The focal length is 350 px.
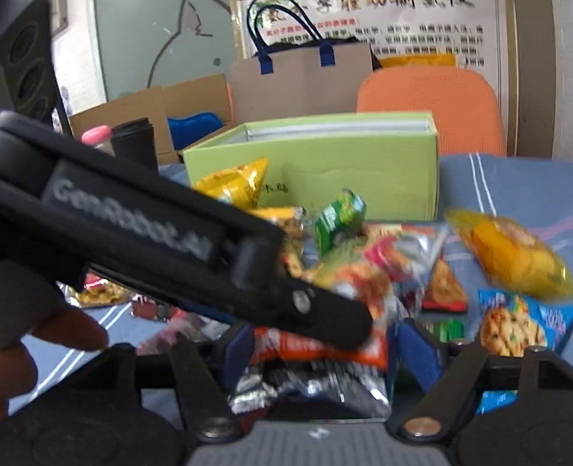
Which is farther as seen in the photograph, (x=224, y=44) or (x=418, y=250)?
(x=224, y=44)

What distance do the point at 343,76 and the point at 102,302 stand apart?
0.838 metres

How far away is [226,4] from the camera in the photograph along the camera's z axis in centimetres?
114.5

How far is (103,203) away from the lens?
0.055m

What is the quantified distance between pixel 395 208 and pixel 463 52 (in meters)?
0.908

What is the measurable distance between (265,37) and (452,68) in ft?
2.302

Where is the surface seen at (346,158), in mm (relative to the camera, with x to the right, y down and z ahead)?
(57, -72, 331)

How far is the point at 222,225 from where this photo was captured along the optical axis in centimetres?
6.3

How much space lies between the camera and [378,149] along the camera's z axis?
31.5cm

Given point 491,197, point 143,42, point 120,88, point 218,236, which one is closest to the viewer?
point 218,236

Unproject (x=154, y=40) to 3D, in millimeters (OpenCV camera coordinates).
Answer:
(-608, -854, 1328)

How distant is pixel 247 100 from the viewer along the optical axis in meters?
0.991

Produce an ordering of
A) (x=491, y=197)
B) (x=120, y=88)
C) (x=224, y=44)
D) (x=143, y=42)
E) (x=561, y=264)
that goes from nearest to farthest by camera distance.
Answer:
(x=561, y=264), (x=491, y=197), (x=224, y=44), (x=143, y=42), (x=120, y=88)

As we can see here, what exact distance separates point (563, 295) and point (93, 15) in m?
2.057

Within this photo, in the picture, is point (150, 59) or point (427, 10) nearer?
point (427, 10)

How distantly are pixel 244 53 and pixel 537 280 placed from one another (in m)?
1.253

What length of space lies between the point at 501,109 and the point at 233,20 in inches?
39.83

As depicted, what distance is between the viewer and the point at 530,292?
188mm

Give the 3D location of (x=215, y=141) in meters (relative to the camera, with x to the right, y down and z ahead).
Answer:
(-0.095, -0.121, 0.452)

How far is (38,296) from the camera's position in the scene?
0.095m

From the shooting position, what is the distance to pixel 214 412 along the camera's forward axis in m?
0.061

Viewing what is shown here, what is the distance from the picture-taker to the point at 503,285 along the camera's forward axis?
0.676ft
